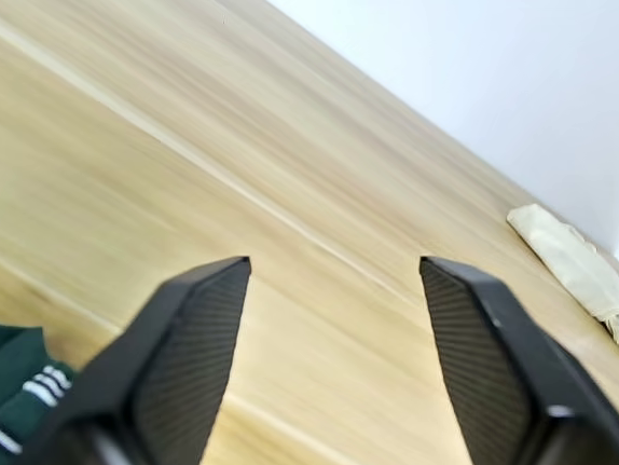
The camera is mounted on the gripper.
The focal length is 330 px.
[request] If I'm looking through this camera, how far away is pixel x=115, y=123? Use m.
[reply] 0.216m
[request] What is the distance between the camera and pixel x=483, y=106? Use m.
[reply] 0.537m
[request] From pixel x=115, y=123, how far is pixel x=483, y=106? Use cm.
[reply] 53.4cm
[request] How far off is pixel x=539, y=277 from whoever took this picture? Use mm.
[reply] 427mm
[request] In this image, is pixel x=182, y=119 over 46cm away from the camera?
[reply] No
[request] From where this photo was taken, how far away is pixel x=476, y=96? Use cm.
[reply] 53.2cm
